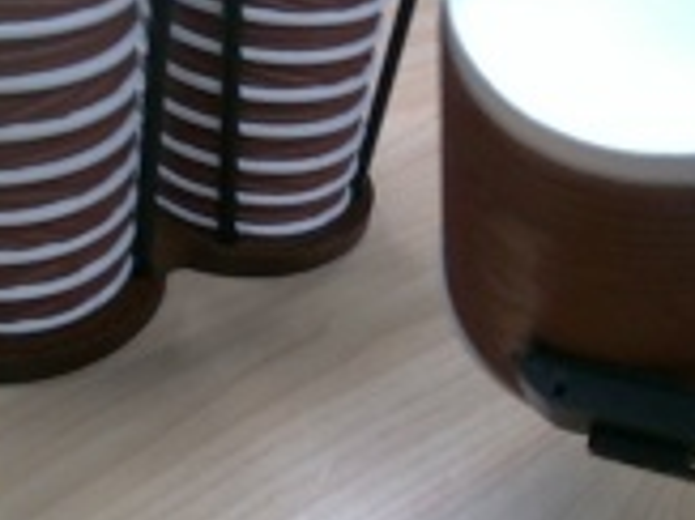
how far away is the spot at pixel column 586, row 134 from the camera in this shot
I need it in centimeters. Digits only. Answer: 13.2
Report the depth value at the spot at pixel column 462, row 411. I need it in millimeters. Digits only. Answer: 303
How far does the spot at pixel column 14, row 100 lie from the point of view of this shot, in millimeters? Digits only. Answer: 236
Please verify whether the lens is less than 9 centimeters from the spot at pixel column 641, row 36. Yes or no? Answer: no
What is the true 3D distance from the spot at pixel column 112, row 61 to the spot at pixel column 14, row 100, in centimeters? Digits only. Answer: 3.0
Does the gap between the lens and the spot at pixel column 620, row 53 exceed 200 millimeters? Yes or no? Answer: no
